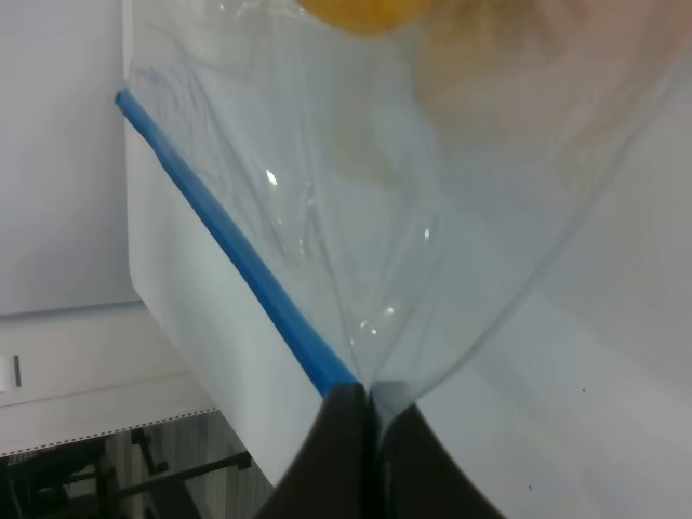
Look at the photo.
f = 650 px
Checking: how far is point column 74, row 390 from my camera right now? In centimetres, please.
Answer:
112.3 centimetres
depth from camera for point column 81, row 56
In centimetres, please.
Answer:
66.3 centimetres
So how far away from us is point column 18, row 364 in this picture? In centimetres, please.
Answer:
105.9 centimetres
Please determine how far apart point column 354, row 289 and point column 74, row 390 are. In centimetres, please.
Answer:
95.3 centimetres
In this picture, how far from the camera is point column 354, row 289? In centimetres, please.
Answer:
31.8 centimetres
I need to know which of point column 474, row 469 and point column 157, row 436 is farther from the camera.
Answer:
point column 157, row 436
Distance, point column 18, row 364 to point column 474, row 469? In centimetres, please.
Answer:
99.3 centimetres
